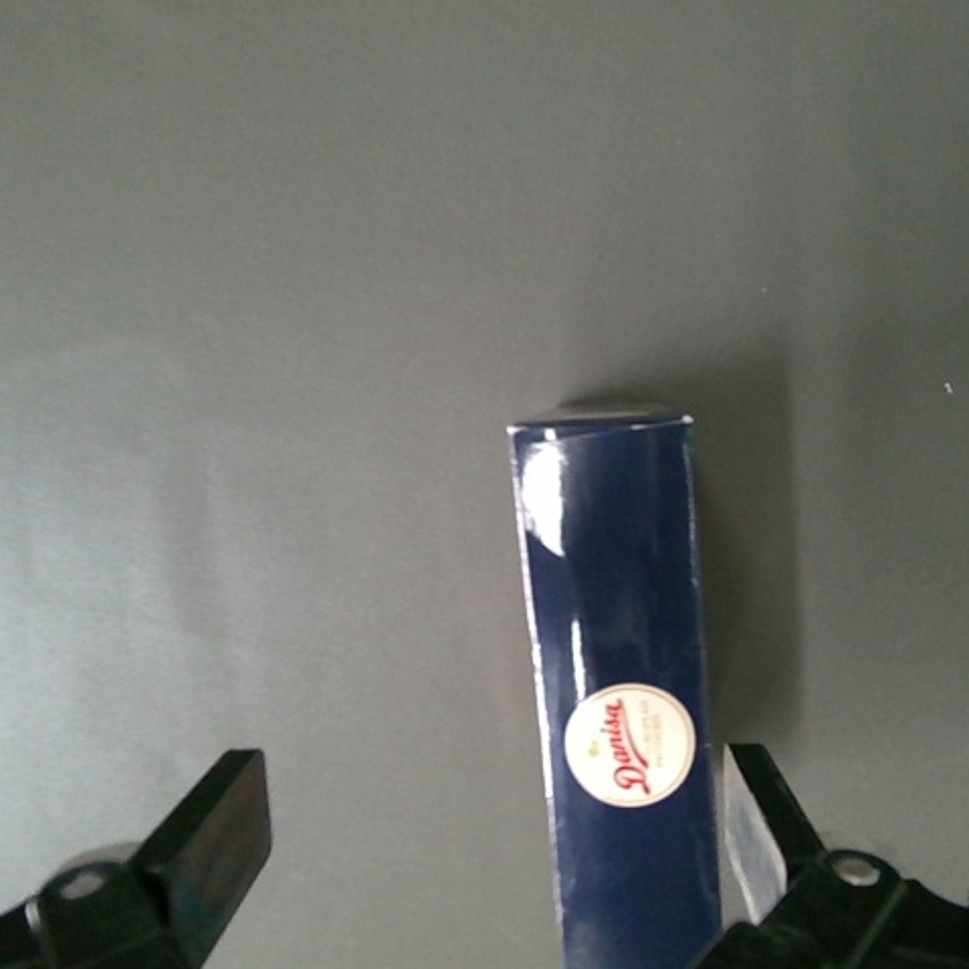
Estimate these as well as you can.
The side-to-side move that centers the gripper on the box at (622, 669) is 30 millimeters to the right.
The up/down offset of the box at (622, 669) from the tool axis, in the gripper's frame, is 9 millimeters up.
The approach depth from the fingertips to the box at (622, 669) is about 20 millimeters.
